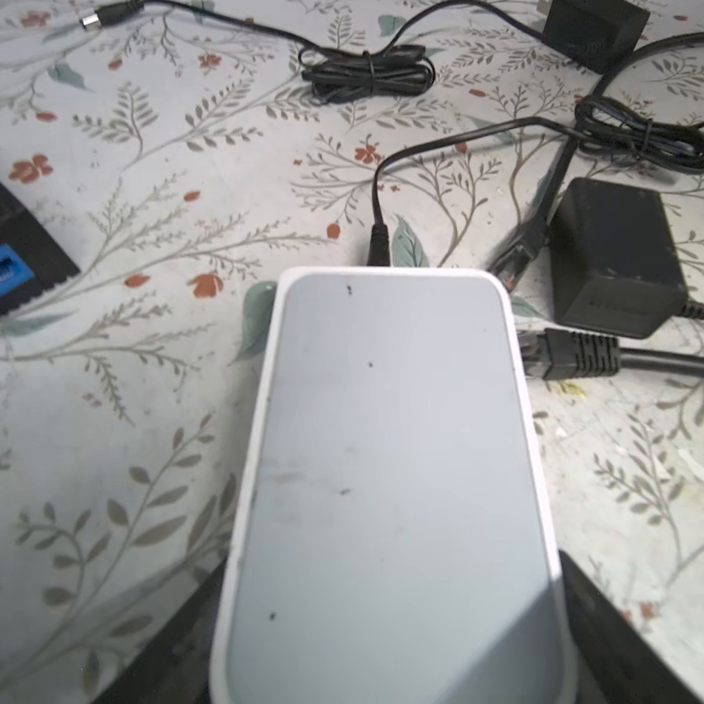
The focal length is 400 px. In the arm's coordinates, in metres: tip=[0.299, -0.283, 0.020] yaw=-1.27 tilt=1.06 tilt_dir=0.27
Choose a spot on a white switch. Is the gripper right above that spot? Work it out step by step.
White switch: at (391, 453)
Going straight down, the gripper lands at: (390, 579)
Error right in the image: about 0.000 m
Error up in the image: about 0.023 m
Image right, in the arm's axes = (cos(yaw), sin(yaw)) = (cos(-1.27), sin(-1.27)) = (0.296, -0.955)
Image up, in the arm's axes = (-sin(yaw), cos(yaw)) = (0.955, 0.296)
Move = error right * image right + error up * image up = 0.000 * (0.296, -0.955) + 0.023 * (0.955, 0.296) = (0.022, 0.007) m
Target = tip + move = (0.299, -0.283) + (0.022, 0.007) = (0.321, -0.276) m
Length of the move = sqrt(0.022^2 + 0.007^2) = 0.023 m
Lined up (within 0.02 m)? 0.023 >= 0.02, so no
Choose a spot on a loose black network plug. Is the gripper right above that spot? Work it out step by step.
Loose black network plug: at (570, 354)
Going straight down, the gripper lands at: (390, 579)
Error right in the image: about 0.058 m
Error up in the image: about 0.058 m
Image right, in the arm's axes = (cos(yaw), sin(yaw)) = (cos(-1.27), sin(-1.27)) = (0.296, -0.955)
Image up, in the arm's axes = (-sin(yaw), cos(yaw)) = (0.955, 0.296)
Move = error right * image right + error up * image up = 0.058 * (0.296, -0.955) + 0.058 * (0.955, 0.296) = (0.073, -0.038) m
Target = tip + move = (0.299, -0.283) + (0.073, -0.038) = (0.372, -0.321) m
Length of the move = sqrt(0.073^2 + (-0.038)^2) = 0.082 m
Lined up (within 0.02 m)? 0.082 >= 0.02, so no
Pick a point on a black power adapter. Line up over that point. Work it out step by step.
Black power adapter: at (614, 255)
Going straight down, the gripper lands at: (390, 579)
Error right in the image: about 0.074 m
Error up in the image: about 0.086 m
Image right, in the arm's axes = (cos(yaw), sin(yaw)) = (cos(-1.27), sin(-1.27)) = (0.296, -0.955)
Image up, in the arm's axes = (-sin(yaw), cos(yaw)) = (0.955, 0.296)
Move = error right * image right + error up * image up = 0.074 * (0.296, -0.955) + 0.086 * (0.955, 0.296) = (0.104, -0.045) m
Target = tip + move = (0.299, -0.283) + (0.104, -0.045) = (0.403, -0.328) m
Length of the move = sqrt(0.104^2 + (-0.045)^2) = 0.113 m
Lined up to begin with (within 0.02 m)? 0.113 >= 0.02, so no
